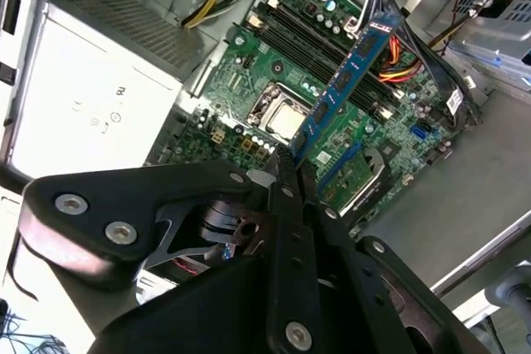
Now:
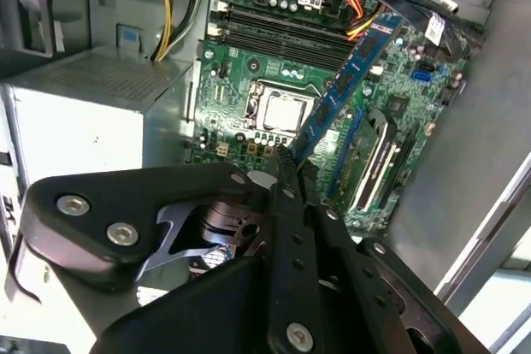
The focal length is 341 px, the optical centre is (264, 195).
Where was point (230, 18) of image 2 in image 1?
[274, 15]
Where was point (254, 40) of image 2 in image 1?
[288, 44]
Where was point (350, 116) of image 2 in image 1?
[347, 146]
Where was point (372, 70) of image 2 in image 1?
[382, 112]
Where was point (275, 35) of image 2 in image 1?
[309, 48]
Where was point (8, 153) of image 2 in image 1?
[15, 69]
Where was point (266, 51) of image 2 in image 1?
[295, 59]
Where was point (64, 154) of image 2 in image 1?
[78, 93]
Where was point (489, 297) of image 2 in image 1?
hidden
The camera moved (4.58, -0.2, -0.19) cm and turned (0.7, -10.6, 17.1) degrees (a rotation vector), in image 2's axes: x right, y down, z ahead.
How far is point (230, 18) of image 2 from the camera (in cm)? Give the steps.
In image 1: (274, 15)
Lens distortion: small
With the camera's turn undone = (274, 15) rotated by (-0.7, 10.6, -17.1) degrees = (283, 14)
Shift in x = 283 - 230 = 53 px
Pixels from centre = 283 - 264 = 19 px
Depth = (focal length · move right - pixels from centre · move ahead) / shift = (341 · 4.58 - 19 · (-0.19)) / 53 = (1561.78 - (-3.61)) / 53 = 1565.39 / 53 = 29.5 cm
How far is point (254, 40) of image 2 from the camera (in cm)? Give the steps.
In image 1: (288, 44)
Lens distortion: small
With the camera's turn undone = (288, 44) rotated by (-0.7, 10.6, -17.1) degrees = (305, 36)
Shift in x = 305 - 254 = 51 px
Pixels from centre = 305 - 264 = 41 px
Depth = (focal length · move right - pixels from centre · move ahead) / shift = (341 · 4.58 - 41 · (-0.19)) / 51 = (1561.78 - (-7.79)) / 51 = 1569.57 / 51 = 30.8 cm
